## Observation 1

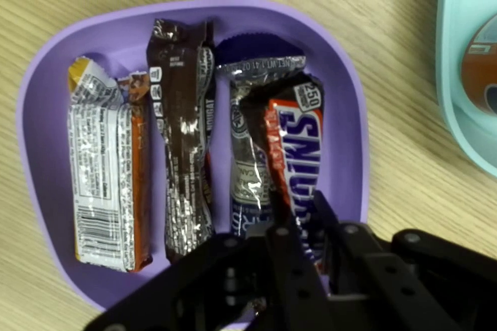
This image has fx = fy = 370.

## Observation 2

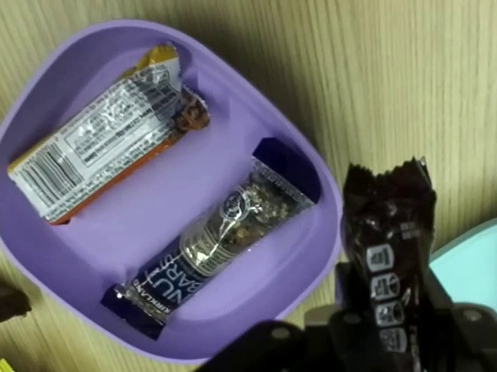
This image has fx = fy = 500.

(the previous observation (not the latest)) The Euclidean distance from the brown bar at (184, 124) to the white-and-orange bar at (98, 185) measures 6.1 cm.
